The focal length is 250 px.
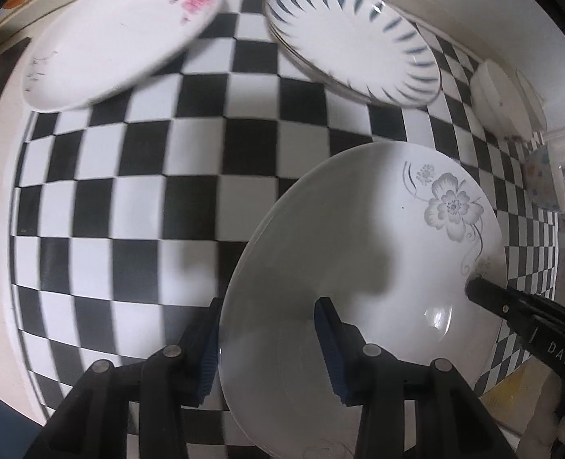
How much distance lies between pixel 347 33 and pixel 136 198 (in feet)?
0.856

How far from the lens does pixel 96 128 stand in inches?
5.87

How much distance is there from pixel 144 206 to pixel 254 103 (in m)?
0.114

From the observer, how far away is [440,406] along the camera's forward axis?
4.7cm

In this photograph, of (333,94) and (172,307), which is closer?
(172,307)

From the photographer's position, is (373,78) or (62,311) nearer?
(62,311)

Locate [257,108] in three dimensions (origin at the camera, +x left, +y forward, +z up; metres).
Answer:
(0.018, 0.176, 0.094)

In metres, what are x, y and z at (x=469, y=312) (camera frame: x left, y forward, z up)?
(-0.162, 0.159, -0.069)

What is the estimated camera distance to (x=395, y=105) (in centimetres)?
20.2

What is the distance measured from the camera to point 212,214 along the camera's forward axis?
0.166 m

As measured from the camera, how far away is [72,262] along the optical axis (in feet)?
0.466

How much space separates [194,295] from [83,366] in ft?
0.434

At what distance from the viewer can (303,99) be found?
0.184 metres

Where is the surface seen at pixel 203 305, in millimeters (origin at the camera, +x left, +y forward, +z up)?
(55, 162, -54)

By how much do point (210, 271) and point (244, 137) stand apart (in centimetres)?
10.0

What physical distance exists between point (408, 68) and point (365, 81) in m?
0.077

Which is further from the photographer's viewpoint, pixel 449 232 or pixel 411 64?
pixel 411 64

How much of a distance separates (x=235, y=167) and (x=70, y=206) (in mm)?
140

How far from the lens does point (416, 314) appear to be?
17.0cm

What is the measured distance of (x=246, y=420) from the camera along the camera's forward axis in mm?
98

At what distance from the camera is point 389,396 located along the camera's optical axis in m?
0.053
